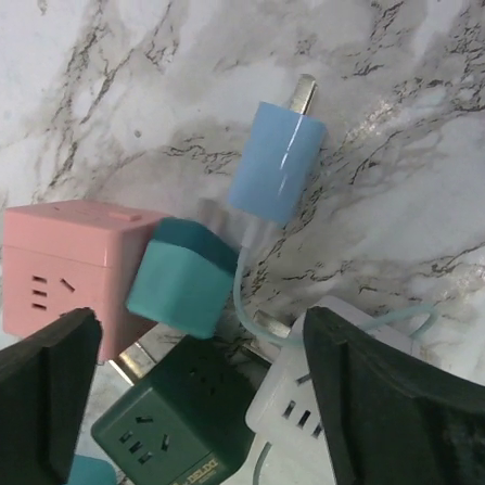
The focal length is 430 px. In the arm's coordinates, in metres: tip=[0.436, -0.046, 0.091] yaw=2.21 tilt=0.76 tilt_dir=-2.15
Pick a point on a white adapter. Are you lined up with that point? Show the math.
White adapter: pixel (282, 412)
Spot straight below the gripper: (241, 286)
Offset right in the picture ≈ 0.025 m
Offset up in the picture ≈ -0.041 m
Picture right, in the arm's axes = (cos(yaw), sin(yaw)) = (cos(2.21), sin(2.21)) = (-0.597, 0.803)
Picture up, in the arm's axes = (-sin(yaw), cos(yaw)) = (-0.803, -0.597)
Move = offset right × picture right + offset up × picture up = 0.025 × (-0.597, 0.803) + (-0.041) × (-0.803, -0.597) = (0.018, 0.045) m
New position = tip + move = (0.436, -0.046) + (0.018, 0.045) = (0.454, -0.001) m
Length of the move = √(0.018² + 0.045²) = 0.048 m
Lined up (within 0.02 m)? 0.048 ≥ 0.02, so no
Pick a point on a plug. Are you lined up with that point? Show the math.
Plug: pixel (176, 433)
Spot straight below the gripper: (241, 286)
Offset right in the picture ≈ -0.021 m
Offset up in the picture ≈ -0.058 m
Picture right, in the arm's axes = (cos(yaw), sin(yaw)) = (cos(2.21), sin(2.21)) = (-0.597, 0.803)
Picture up, in the arm's axes = (-sin(yaw), cos(yaw)) = (-0.803, -0.597)
Move = offset right × picture right + offset up × picture up = -0.021 × (-0.597, 0.803) + (-0.058) × (-0.803, -0.597) = (0.059, 0.018) m
New position = tip + move = (0.436, -0.046) + (0.059, 0.018) = (0.495, -0.028) m
Length of the move = √(0.059² + 0.018²) = 0.062 m
Lined up (within 0.02 m)? 0.062 ≥ 0.02, so no
